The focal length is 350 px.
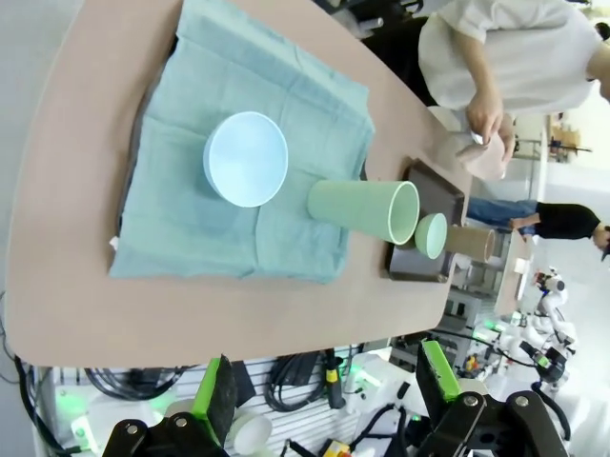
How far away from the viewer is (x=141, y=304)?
41.5 centimetres

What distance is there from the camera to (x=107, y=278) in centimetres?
37.1

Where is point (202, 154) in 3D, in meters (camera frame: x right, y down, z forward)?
(-0.127, -0.106, 0.432)

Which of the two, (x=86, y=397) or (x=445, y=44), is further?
(x=445, y=44)

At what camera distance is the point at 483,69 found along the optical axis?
655mm

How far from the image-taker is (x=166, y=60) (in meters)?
0.368

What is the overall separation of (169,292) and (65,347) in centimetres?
16.3

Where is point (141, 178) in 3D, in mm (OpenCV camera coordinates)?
(-186, -68, 374)

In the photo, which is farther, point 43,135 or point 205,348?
point 205,348

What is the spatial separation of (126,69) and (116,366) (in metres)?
0.377

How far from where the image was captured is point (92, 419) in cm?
42.9

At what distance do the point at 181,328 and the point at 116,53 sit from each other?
0.380 metres

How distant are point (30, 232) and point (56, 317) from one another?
0.344ft

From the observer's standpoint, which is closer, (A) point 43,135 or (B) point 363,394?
(A) point 43,135

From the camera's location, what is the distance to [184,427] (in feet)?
0.299

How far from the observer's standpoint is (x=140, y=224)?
0.374 meters

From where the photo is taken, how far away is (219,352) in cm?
54.4

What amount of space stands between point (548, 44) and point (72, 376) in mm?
1174

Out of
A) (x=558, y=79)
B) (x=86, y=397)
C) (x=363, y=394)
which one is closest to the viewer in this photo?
(x=86, y=397)

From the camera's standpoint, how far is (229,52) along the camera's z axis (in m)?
0.418

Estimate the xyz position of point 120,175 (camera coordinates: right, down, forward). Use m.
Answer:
(-0.208, -0.070, 0.361)

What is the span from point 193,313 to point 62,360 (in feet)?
0.681

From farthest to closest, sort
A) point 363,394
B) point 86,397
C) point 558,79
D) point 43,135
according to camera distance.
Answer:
point 363,394, point 558,79, point 86,397, point 43,135
